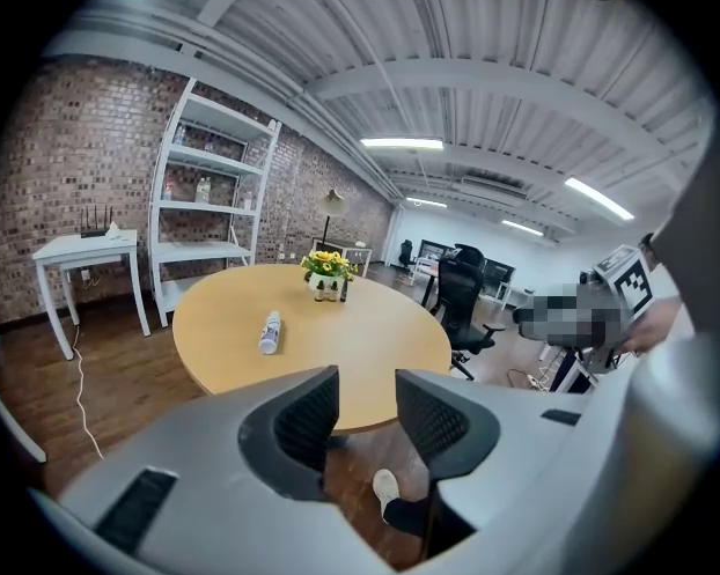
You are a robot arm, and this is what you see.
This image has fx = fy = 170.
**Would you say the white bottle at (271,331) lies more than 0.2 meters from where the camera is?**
Yes

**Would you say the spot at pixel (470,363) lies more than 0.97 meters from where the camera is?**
Yes

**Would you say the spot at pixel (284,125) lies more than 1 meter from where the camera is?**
Yes

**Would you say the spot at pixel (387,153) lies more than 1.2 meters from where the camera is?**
Yes

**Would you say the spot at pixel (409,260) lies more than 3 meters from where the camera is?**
Yes

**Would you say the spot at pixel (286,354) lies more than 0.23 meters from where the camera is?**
Yes

